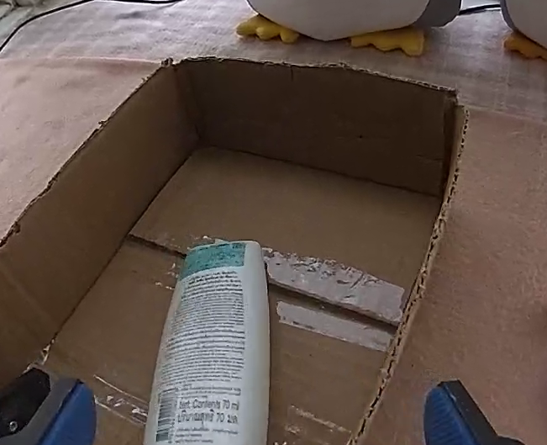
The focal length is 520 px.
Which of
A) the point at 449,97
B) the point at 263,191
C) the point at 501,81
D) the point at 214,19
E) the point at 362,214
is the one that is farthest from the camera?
the point at 214,19

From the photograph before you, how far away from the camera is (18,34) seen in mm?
526

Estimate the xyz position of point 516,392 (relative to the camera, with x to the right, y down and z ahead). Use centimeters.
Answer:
(10.3, 7.0, 19.4)

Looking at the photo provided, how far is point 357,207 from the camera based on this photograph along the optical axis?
0.265 metres

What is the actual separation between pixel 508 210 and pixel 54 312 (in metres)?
0.240

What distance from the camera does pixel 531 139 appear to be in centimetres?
28.6

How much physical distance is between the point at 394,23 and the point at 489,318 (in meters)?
0.239

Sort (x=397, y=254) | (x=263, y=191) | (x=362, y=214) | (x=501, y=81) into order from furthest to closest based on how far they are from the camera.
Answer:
(x=501, y=81), (x=263, y=191), (x=362, y=214), (x=397, y=254)

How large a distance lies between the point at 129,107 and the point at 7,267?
4.11 inches

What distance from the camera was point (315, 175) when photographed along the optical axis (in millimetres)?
285

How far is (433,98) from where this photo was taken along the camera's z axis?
0.225m

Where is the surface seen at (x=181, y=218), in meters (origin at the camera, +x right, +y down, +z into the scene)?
(-0.050, -0.002, 0.279)

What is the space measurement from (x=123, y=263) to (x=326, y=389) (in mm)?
129

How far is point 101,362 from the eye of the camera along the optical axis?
23.0cm

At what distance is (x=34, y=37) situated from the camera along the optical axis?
51.0 centimetres

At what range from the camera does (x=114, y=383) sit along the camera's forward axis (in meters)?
0.221

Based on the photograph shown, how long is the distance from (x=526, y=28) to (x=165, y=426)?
353mm

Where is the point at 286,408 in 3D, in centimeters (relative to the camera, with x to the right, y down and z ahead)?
(0.5, 7.5, 20.2)

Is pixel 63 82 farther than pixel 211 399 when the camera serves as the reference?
Yes

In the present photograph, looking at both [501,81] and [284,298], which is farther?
[501,81]

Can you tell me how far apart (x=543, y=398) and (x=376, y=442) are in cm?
7.4

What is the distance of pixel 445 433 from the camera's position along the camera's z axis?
0.097 meters

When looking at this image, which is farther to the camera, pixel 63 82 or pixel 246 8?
pixel 246 8
